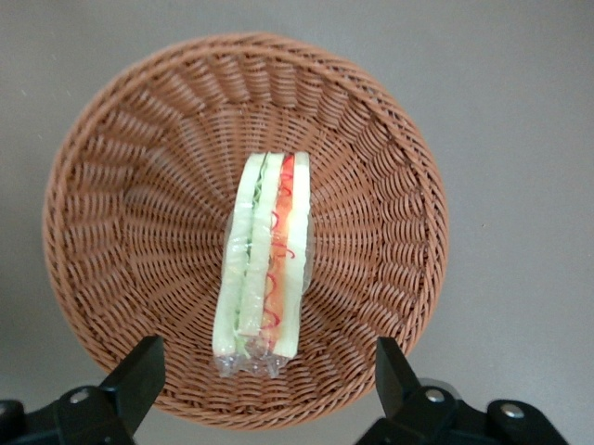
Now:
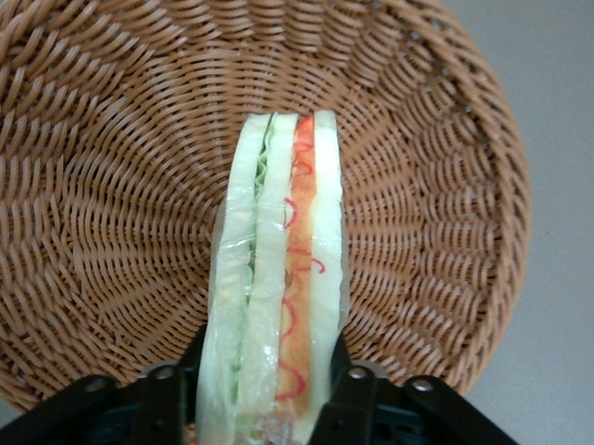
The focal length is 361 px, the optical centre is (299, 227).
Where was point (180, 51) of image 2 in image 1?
[201, 113]
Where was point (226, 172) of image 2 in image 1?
[235, 194]
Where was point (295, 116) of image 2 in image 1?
[282, 155]
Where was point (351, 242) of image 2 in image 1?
[328, 239]
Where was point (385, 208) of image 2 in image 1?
[351, 213]
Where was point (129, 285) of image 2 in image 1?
[170, 279]
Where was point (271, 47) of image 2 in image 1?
[263, 106]
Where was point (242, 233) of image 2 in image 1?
[243, 232]
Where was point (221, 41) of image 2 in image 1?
[228, 104]
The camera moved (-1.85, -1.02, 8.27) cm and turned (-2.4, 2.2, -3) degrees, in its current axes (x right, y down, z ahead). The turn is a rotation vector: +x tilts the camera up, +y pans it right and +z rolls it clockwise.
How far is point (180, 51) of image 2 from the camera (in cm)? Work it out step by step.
Same point in image 1: (201, 113)
Lens distortion: small
With the camera's turn undone = (201, 113) rotated by (2.4, -2.2, 3) degrees = (191, 89)
Shift in y = 89 - 51 = 38 px
Pixels from centre = 89 - 227 = -138 px
Depth = (focal length * move down - pixels from centre * move ahead) / shift = (361 * (-1.02) - (-138) * 8.27) / 38 = (-368.22 - (-1141.26)) / 38 = 773.04 / 38 = 20.3 cm
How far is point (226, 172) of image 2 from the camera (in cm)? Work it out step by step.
Same point in image 1: (235, 194)
Lens distortion: small
With the camera's turn undone = (235, 194) rotated by (2.4, -2.2, 3) degrees = (222, 175)
Shift in x = 222 - 226 = -4 px, too small to triangulate
Depth ~ 21.4 cm
